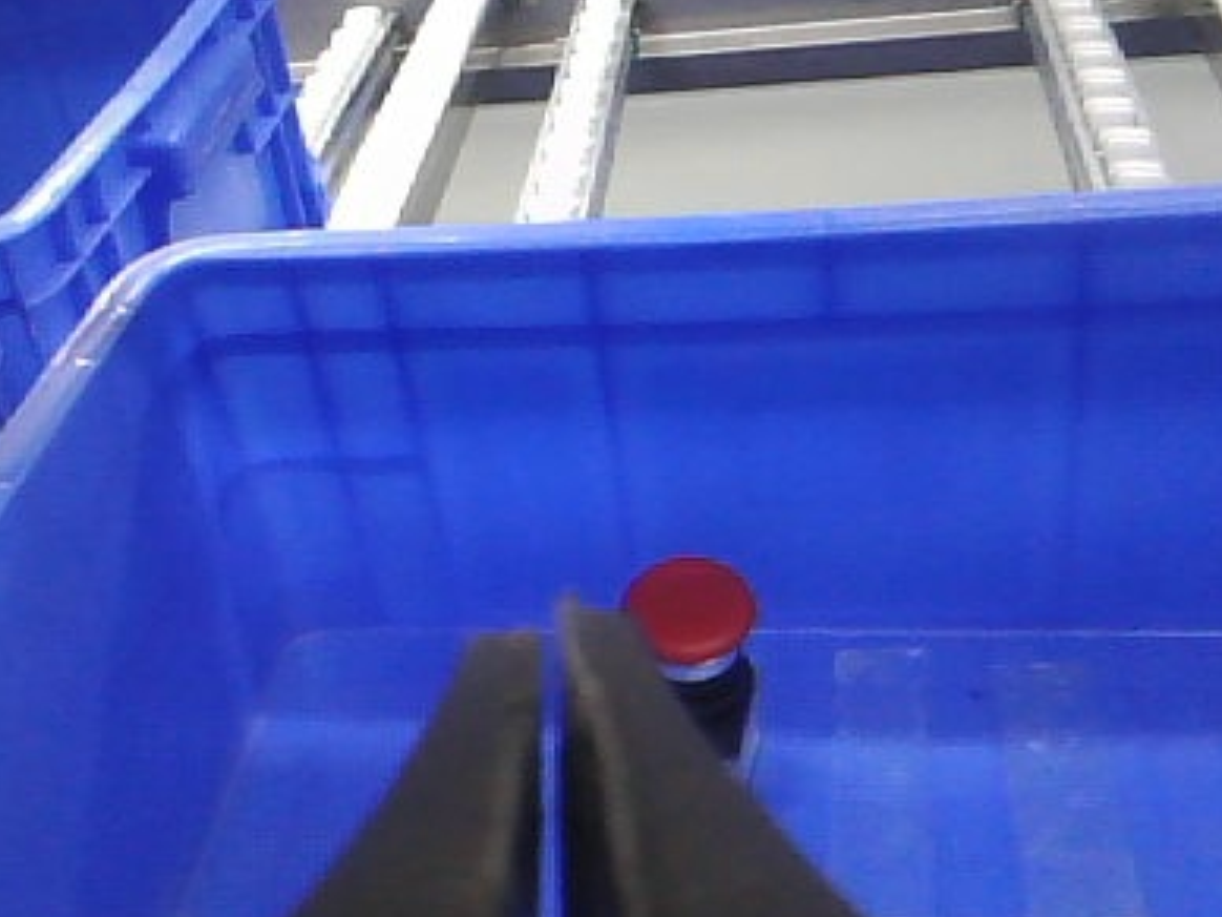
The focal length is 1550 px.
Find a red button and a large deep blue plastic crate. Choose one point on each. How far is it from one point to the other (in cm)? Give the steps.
Red button: pixel (694, 603), depth ≈ 44.3 cm
Large deep blue plastic crate: pixel (1119, 505), depth ≈ 47.9 cm
Difference across the image ≈ 13.6 cm
Depth difference = 47.9 − 44.3 = 3.6 cm
Straight-line distance = √(difference across the image² + depth difference²) = √(13.6² + 3.6²) = 14.1 cm
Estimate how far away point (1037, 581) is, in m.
0.499
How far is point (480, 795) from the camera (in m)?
0.087
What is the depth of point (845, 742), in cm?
49.1
